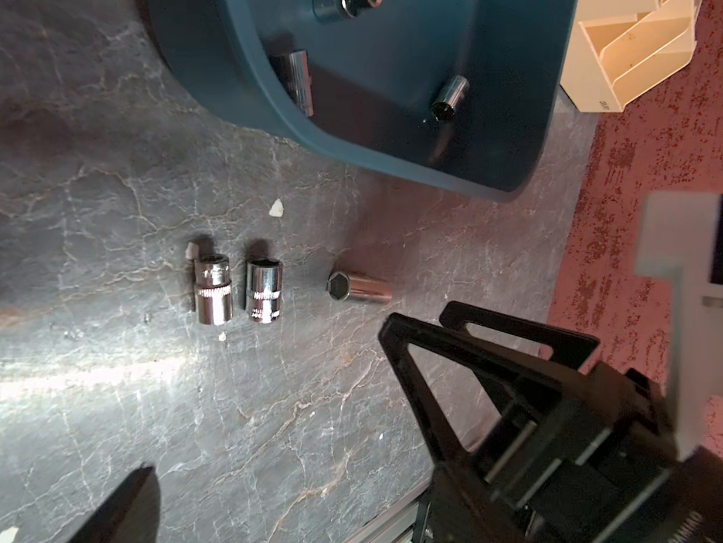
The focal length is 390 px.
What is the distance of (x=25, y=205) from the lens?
4.18 inches

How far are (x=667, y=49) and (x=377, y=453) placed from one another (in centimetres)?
48.8

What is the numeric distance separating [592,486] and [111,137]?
0.642ft

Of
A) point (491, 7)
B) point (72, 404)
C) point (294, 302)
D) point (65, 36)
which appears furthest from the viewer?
point (491, 7)

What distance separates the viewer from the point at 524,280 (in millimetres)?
550

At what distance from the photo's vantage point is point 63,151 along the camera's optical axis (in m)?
0.112

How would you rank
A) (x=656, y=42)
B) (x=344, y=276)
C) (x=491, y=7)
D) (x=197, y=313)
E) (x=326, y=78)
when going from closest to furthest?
1. (x=197, y=313)
2. (x=326, y=78)
3. (x=344, y=276)
4. (x=491, y=7)
5. (x=656, y=42)

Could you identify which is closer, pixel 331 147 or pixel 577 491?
pixel 331 147

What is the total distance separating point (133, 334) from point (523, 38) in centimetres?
28.0

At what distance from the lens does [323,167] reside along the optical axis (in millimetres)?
209

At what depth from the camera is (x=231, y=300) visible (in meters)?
0.161

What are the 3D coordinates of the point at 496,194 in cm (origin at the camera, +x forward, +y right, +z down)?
(22.3, 6.8, -3.8)

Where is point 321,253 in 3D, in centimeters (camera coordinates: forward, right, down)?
(22.4, -2.5, -0.9)

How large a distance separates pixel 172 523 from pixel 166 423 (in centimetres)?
5.2

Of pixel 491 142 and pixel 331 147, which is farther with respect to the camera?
pixel 491 142

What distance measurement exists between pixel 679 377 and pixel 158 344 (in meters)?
0.197

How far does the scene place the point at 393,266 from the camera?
28.9 cm

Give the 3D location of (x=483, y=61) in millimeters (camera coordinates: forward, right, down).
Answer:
(283, 80, -133)

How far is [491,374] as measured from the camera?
0.527ft

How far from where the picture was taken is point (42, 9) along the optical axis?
100 mm

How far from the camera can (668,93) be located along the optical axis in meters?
0.669

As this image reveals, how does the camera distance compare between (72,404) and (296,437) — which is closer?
(72,404)

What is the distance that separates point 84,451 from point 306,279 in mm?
126
